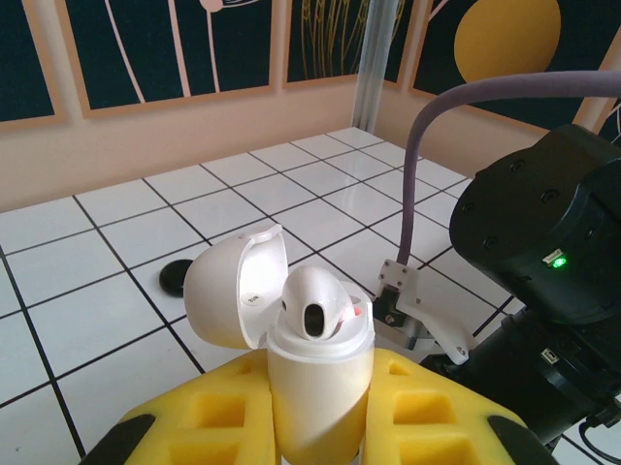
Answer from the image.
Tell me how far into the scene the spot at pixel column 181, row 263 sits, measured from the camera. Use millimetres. 422
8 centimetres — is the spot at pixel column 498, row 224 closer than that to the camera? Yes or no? No.
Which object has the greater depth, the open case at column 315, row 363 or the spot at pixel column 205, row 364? spot at pixel column 205, row 364
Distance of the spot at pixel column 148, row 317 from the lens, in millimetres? 379
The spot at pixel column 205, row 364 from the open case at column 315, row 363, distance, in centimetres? 30.5
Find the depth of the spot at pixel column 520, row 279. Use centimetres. 15.1
